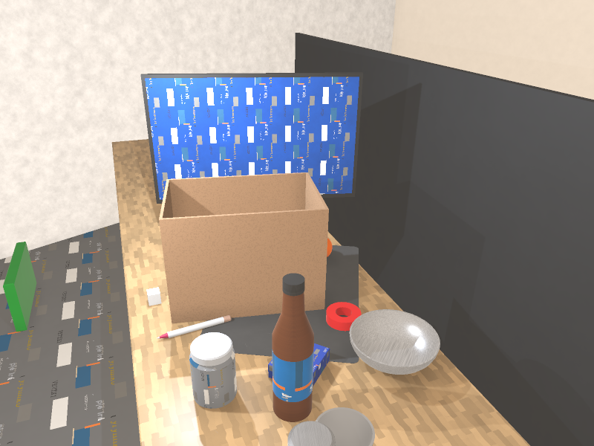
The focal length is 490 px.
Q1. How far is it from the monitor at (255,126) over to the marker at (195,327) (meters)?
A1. 0.53

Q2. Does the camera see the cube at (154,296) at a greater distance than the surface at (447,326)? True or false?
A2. false

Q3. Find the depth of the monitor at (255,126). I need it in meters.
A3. 1.20

